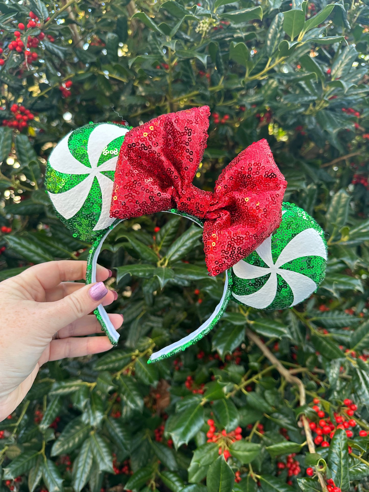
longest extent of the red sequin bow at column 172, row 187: 142 mm
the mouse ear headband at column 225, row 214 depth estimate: 269 mm
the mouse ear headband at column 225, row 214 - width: 254 mm
